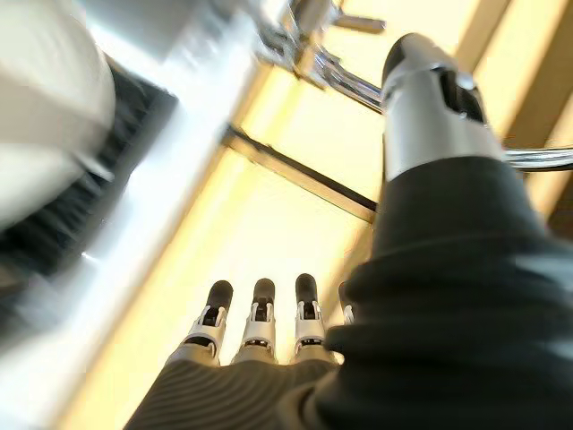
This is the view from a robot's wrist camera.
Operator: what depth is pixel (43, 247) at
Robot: I'd say 23.0 centimeters.
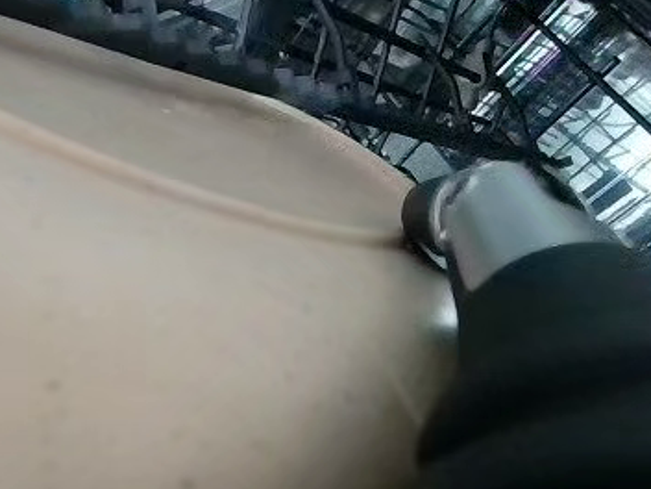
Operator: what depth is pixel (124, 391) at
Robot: I'd say 5.8 centimeters.
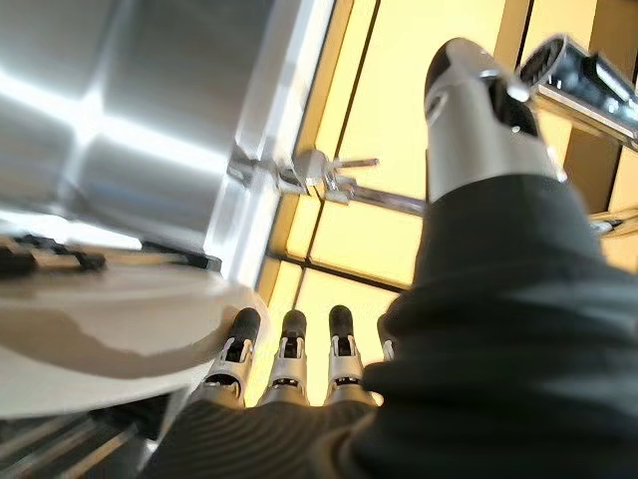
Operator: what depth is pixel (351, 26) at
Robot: I'd say 50.9 centimeters.
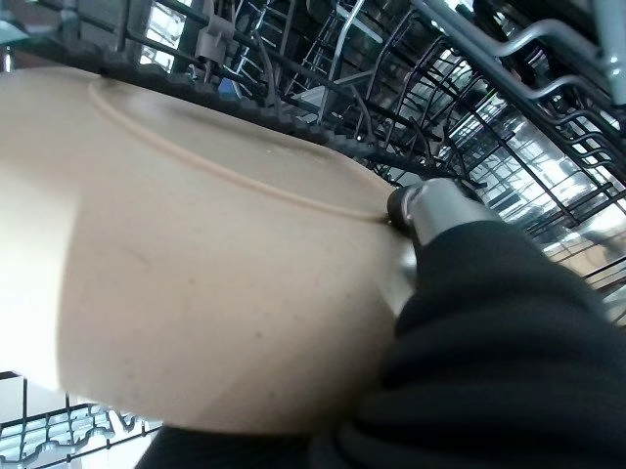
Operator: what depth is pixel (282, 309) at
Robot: I'd say 6.2 centimeters.
